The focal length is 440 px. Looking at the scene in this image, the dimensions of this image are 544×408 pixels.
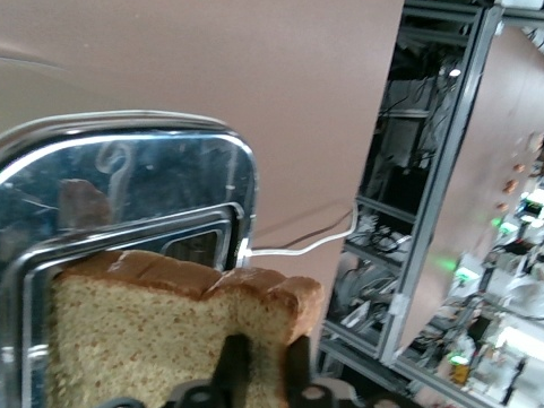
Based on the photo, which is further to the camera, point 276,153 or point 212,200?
point 276,153

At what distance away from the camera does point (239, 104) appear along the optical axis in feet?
1.496

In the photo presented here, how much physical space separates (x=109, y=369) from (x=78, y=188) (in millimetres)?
69

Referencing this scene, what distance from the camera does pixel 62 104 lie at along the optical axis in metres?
0.306

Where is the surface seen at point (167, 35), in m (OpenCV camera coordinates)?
(-0.086, -0.140, 0.364)

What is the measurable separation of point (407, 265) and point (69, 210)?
1317 mm

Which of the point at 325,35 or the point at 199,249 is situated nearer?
the point at 199,249

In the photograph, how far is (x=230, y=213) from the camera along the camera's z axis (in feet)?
0.724

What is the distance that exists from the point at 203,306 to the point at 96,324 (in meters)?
0.042

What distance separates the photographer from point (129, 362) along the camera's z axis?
6.50 inches

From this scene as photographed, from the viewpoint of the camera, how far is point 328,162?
0.642m

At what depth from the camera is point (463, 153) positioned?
125.8cm

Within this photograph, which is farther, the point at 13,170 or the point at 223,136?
the point at 223,136

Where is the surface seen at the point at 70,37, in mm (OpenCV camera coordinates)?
(-139, -116, 309)

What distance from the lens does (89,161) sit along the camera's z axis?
0.154 m

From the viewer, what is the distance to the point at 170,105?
0.390m

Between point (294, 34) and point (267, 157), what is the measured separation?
143 millimetres
